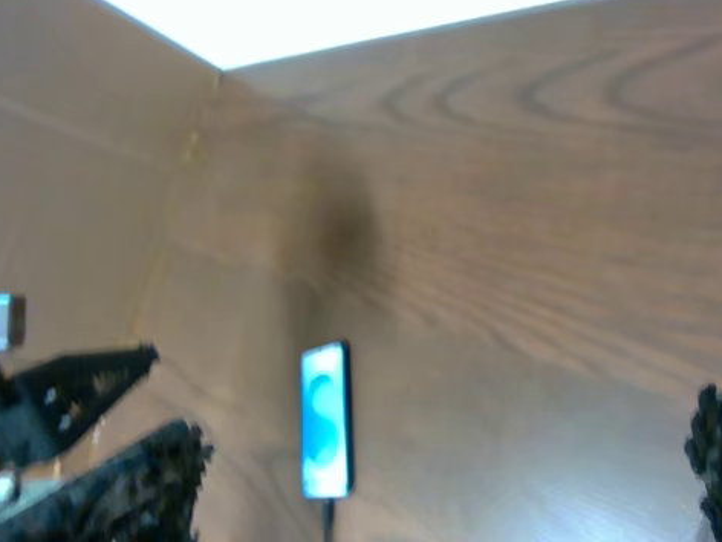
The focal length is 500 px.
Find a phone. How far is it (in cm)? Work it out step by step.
Position in the image: (328, 429)
Edge pixels: (327, 343), (327, 498)
Span in the image = 498 - 343 = 155 px
Actual span ~ 16.3 cm
Depth = focal length * actual span / span in the image = 500 * 16.3 / 155 = 52.6 cm
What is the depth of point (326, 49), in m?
0.75
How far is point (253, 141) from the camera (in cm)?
81.7
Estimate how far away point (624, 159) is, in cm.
41.8
